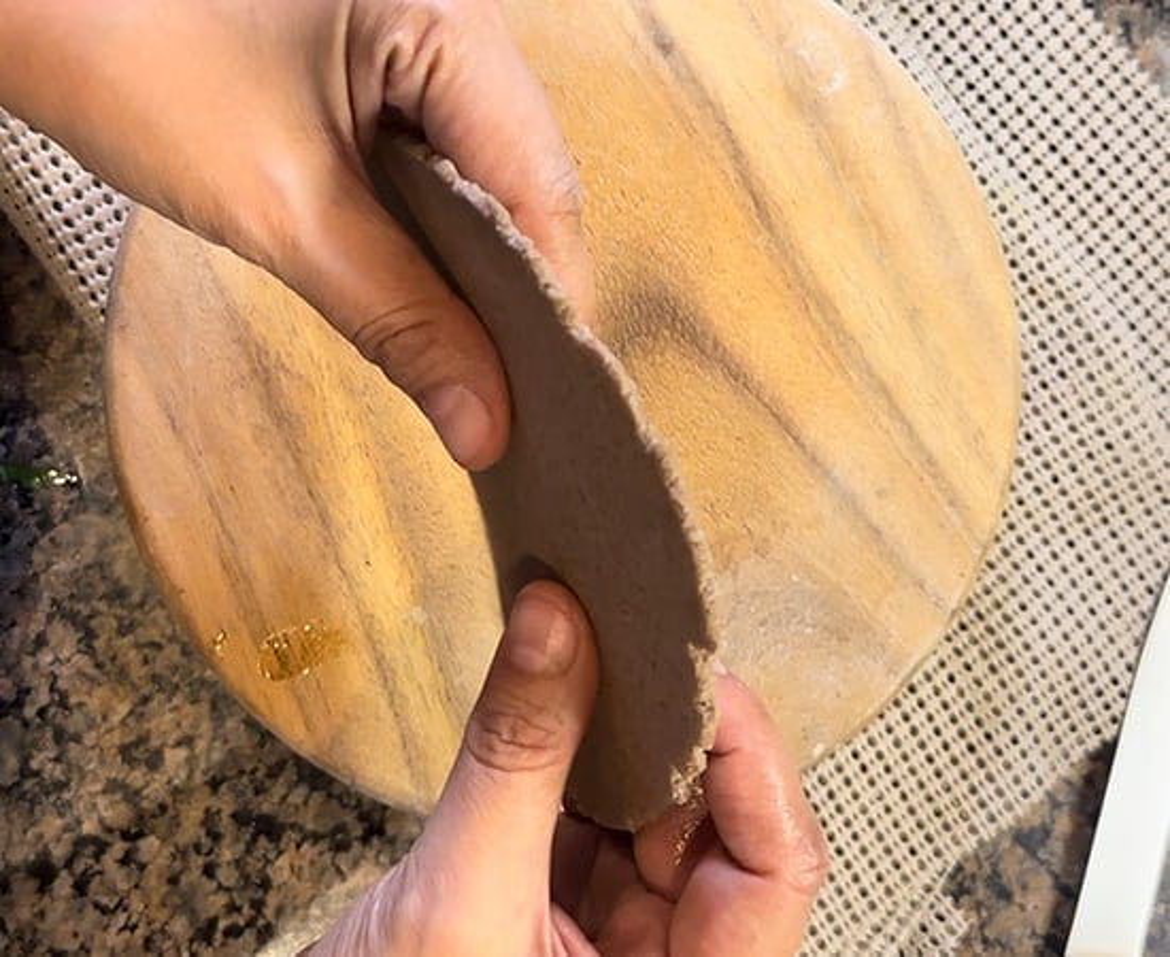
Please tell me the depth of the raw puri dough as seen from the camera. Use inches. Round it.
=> 17
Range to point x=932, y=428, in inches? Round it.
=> 23
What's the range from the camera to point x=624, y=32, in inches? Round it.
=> 23
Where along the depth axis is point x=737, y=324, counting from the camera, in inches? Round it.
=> 23
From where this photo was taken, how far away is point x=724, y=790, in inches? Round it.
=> 21
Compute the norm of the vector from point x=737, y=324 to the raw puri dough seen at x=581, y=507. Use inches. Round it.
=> 6
